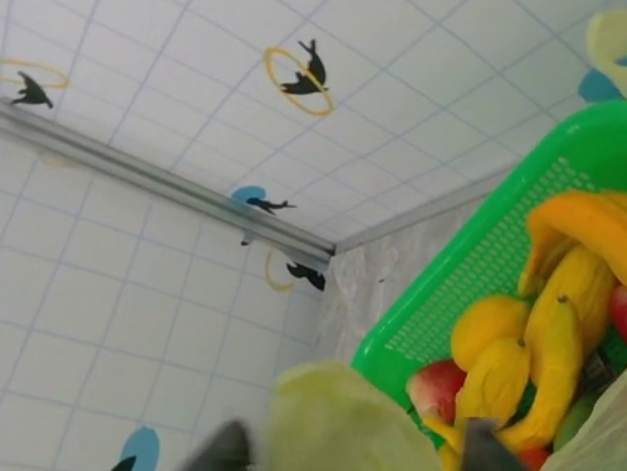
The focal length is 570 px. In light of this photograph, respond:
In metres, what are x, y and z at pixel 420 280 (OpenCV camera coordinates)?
(0.098, 0.041, 0.523)

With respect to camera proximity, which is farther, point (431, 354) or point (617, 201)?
point (431, 354)

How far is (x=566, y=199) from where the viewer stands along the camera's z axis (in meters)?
0.401

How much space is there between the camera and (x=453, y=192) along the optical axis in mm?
712

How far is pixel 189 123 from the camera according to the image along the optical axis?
0.722 m

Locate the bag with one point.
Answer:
(336,432)

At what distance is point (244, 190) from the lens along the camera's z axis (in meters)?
0.857

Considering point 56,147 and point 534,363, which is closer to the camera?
point 534,363

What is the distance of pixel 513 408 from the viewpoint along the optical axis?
0.446m

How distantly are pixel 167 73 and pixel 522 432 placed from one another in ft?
1.659

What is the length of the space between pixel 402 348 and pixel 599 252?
0.240 m

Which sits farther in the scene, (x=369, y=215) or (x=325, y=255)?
(x=325, y=255)

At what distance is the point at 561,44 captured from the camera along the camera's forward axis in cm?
48.0

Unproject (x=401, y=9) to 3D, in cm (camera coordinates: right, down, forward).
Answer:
(7.5, -19.4, 48.8)

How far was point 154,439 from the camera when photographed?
777 mm

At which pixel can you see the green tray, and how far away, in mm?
[484,277], 507 mm

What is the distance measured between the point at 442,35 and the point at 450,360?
30.2 cm

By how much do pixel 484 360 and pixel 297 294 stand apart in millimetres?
526

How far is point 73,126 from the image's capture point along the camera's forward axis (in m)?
0.784

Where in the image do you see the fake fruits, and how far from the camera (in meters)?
[557,329], 0.399 meters
